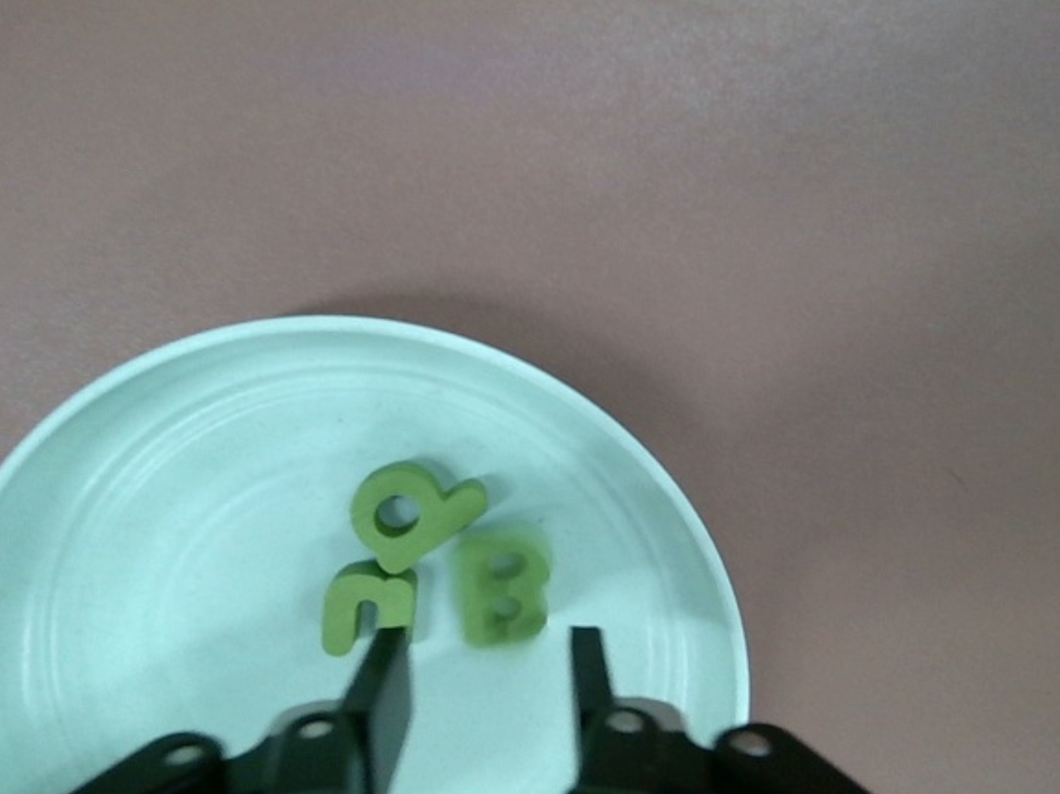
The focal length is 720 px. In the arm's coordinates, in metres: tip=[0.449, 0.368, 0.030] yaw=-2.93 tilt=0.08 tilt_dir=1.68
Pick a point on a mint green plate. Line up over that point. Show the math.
Mint green plate: at (126, 511)
Where the gripper would land: (491, 625)
Offset right in the picture ≈ -0.094 m
Offset up in the picture ≈ 0.028 m
Picture right, in the arm's axes = (cos(yaw), sin(yaw)) = (cos(-2.93), sin(-2.93)) = (-0.978, -0.210)
Picture up, in the arm's axes = (-sin(yaw), cos(yaw)) = (0.210, -0.978)
Move = offset right * picture right + offset up * picture up = -0.094 * (-0.978, -0.210) + 0.028 * (0.210, -0.978) = (0.098, -0.008) m
Target = tip + move = (0.449, 0.368) + (0.098, -0.008) = (0.547, 0.360) m
Distance to move = sqrt(0.098^2 + (-0.008)^2) = 0.098 m
Already lined up (within 0.02 m)? 0.098 >= 0.02, so no
